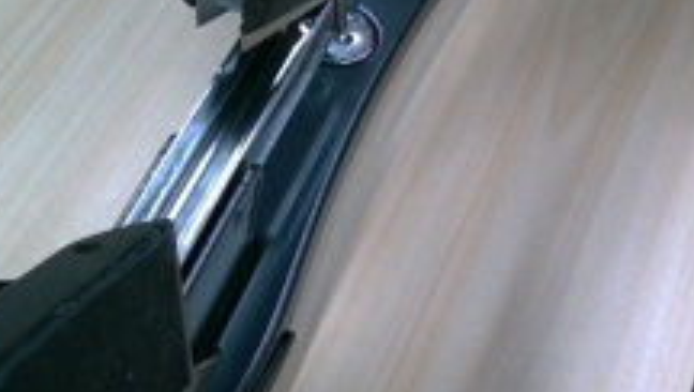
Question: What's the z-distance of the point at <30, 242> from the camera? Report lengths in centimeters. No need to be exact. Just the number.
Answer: 21

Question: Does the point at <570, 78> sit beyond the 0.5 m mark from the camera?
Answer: nope

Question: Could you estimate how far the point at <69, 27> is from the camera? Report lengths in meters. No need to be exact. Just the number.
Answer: 0.24

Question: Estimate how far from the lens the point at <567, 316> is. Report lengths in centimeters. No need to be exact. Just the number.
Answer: 19

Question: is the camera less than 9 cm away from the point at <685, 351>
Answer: nope

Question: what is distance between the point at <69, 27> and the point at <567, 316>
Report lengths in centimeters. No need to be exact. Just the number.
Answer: 18

